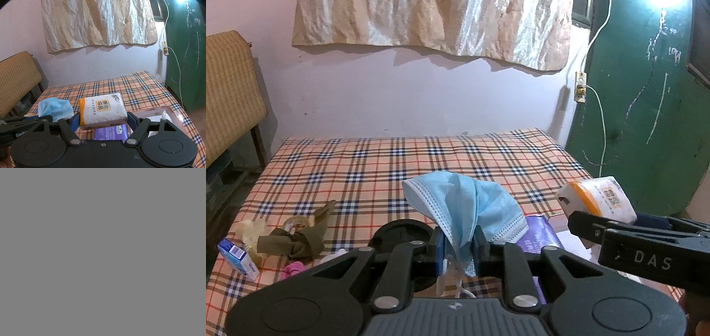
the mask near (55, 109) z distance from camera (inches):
7.0
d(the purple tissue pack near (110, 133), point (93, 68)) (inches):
36.6
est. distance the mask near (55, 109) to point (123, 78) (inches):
21.3
